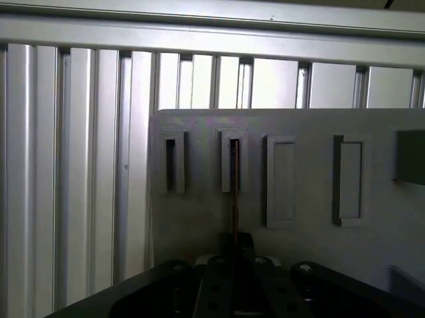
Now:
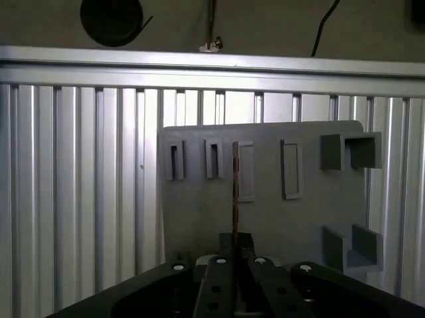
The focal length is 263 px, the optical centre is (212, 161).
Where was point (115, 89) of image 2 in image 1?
[88, 51]
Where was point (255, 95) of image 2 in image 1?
[299, 66]
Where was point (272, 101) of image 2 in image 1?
[324, 76]
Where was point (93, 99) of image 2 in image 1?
[55, 64]
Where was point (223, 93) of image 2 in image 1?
[250, 62]
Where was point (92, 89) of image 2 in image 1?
[54, 49]
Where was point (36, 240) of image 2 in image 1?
out of view
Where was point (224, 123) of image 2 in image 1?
[251, 107]
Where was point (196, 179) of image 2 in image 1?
[204, 191]
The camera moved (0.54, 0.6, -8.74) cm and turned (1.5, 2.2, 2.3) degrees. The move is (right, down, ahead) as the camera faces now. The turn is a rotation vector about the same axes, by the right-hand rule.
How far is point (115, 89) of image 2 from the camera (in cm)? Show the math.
Match in image 1: (88, 51)
Lens distortion: small
With the camera's turn undone = (88, 51) rotated by (-1.5, -2.2, -2.3) degrees = (73, 62)
Shift in x = 73 - 115 = -42 px
Pixels from centre = 73 - 212 = -139 px
Depth = (focal length * move right - pixels from centre * move ahead) / shift = (263 * 0.54 - (-139) * (-8.74)) / (-42) = (142.02 - 1214.86) / (-42) = -1072.84 / (-42) = 25.5 cm
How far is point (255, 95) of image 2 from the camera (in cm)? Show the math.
Match in image 1: (299, 66)
Lens distortion: small
With the camera's turn undone = (299, 66) rotated by (-1.5, -2.2, -2.3) degrees = (284, 72)
Shift in x = 284 - 255 = 29 px
Pixels from centre = 284 - 212 = 72 px
Depth = (focal length * move right - pixels from centre * move ahead) / shift = (263 * 0.54 - 72 * (-8.74)) / 29 = (142.02 - (-629.28)) / 29 = 771.3 / 29 = 26.6 cm
